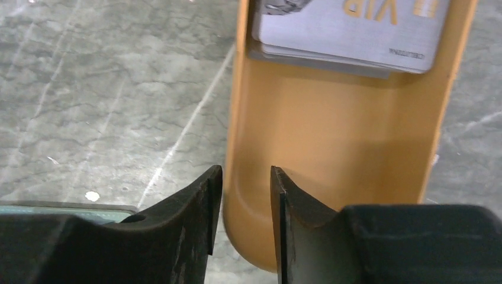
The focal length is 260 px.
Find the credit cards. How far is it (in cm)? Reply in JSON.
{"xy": [350, 30], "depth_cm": 11.6}
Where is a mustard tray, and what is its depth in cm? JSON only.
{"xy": [331, 131], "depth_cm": 15.8}
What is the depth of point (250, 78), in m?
0.144
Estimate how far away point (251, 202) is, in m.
0.162
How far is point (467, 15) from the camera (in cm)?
11.3
